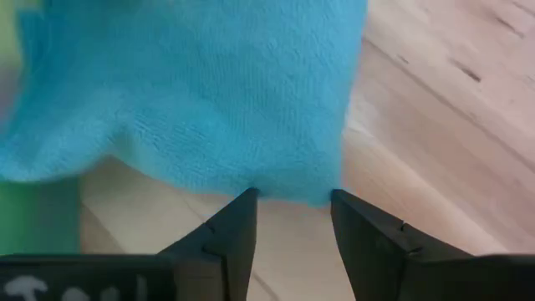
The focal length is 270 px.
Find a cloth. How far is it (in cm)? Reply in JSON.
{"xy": [192, 87], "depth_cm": 12.0}
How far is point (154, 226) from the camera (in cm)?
14.7
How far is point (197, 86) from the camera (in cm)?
11.9
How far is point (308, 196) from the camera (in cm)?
12.3
